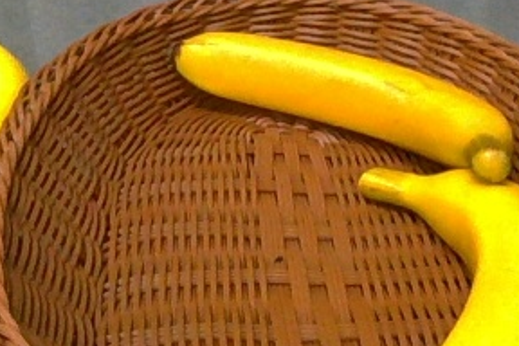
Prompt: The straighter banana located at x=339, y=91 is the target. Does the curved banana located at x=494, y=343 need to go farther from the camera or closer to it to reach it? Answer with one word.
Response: farther

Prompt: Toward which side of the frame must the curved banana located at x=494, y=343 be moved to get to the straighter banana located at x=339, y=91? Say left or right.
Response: left

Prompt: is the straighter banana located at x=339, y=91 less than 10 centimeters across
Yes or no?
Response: yes

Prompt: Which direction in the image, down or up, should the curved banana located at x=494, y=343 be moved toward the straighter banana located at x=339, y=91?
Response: up

